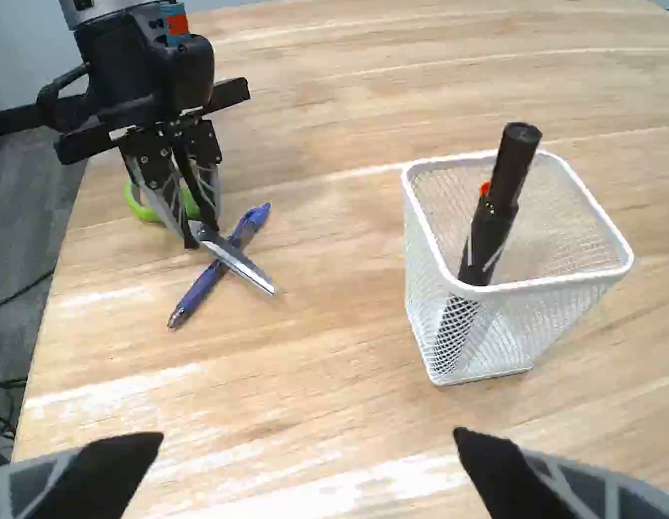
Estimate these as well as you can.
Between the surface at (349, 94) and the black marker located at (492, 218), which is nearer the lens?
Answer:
the black marker located at (492, 218)
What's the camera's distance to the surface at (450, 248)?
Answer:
313 millimetres
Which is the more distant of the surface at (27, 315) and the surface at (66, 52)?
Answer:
the surface at (66, 52)
